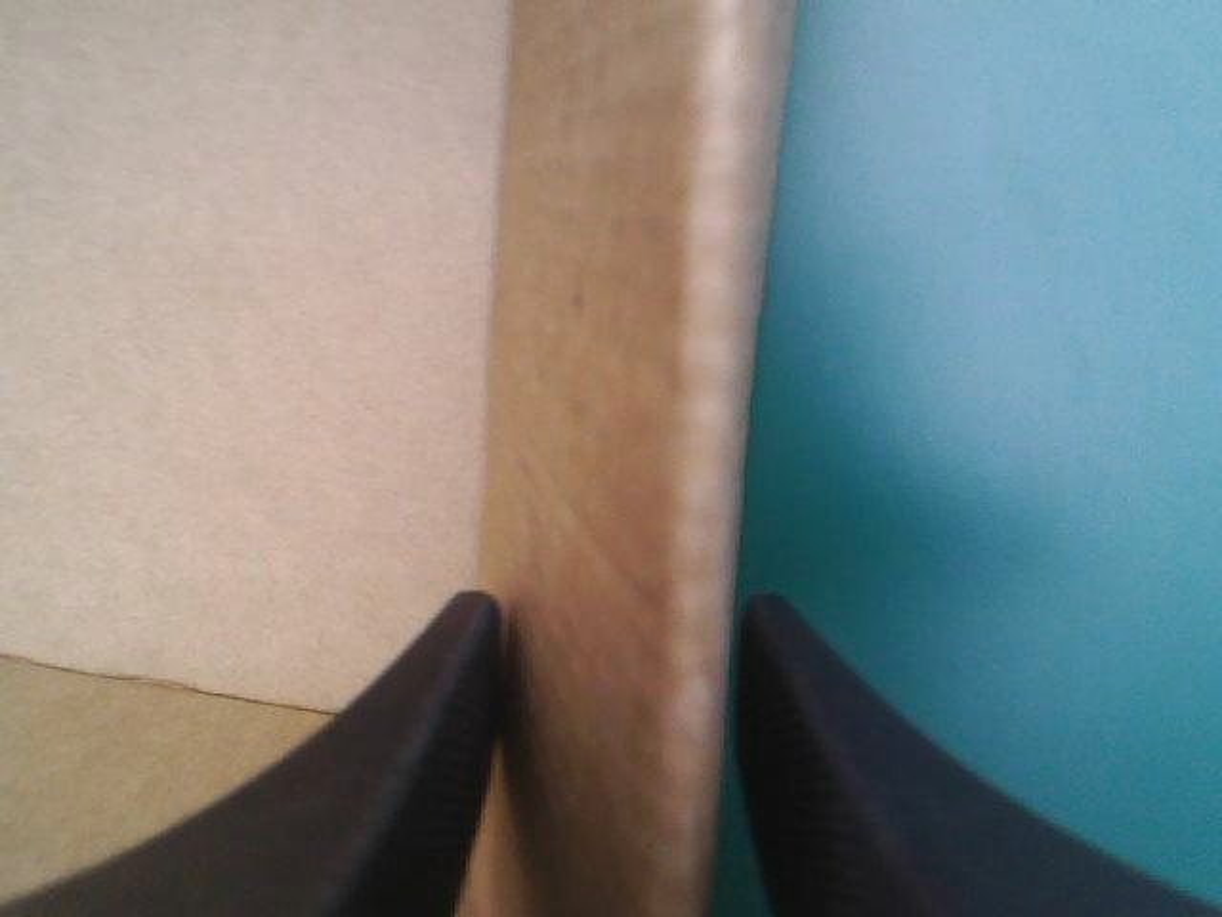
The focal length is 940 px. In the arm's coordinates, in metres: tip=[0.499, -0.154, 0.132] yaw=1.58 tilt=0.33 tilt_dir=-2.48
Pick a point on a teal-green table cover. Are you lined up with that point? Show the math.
Teal-green table cover: pixel (993, 384)
Spot straight below the gripper: (676, 556)
Gap right in the picture ≈ 0.053 m
Gap up in the picture ≈ 0.035 m
Picture right, in the arm's axes = (cos(yaw), sin(yaw)) = (cos(1.58), sin(1.58)) = (-0.009, 1.000)
Picture up, in the arm's axes = (-sin(yaw), cos(yaw)) = (-1.000, -0.009)
Move = gap right × picture right + gap up × picture up = 0.053 × (-0.009, 1.000) + 0.035 × (-1.000, -0.009) = (-0.035, 0.053) m
Target = tip + move = (0.499, -0.154) + (-0.035, 0.053) = (0.464, -0.101) m
Distance to move = √((-0.035)² + 0.053²) = 0.064 m
Lined up (within 0.02 m)? 0.064 ≥ 0.02, so no
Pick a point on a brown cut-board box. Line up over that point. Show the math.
Brown cut-board box: pixel (247, 346)
Spot straight below the gripper: (676, 556)
Gap right in the picture ≈ -0.088 m
Gap up in the picture ≈ 0.036 m
Picture right, in the arm's axes = (cos(yaw), sin(yaw)) = (cos(1.58), sin(1.58)) = (-0.009, 1.000)
Picture up, in the arm's axes = (-sin(yaw), cos(yaw)) = (-1.000, -0.009)
Move = gap right × picture right + gap up × picture up = -0.088 × (-0.009, 1.000) + 0.036 × (-1.000, -0.009) = (-0.035, -0.088) m
Target = tip + move = (0.499, -0.154) + (-0.035, -0.088) = (0.464, -0.242) m
Distance to move = √((-0.035)² + (-0.088)²) = 0.095 m
Lined up before moving (within 0.02 m)? 0.095 ≥ 0.02, so no
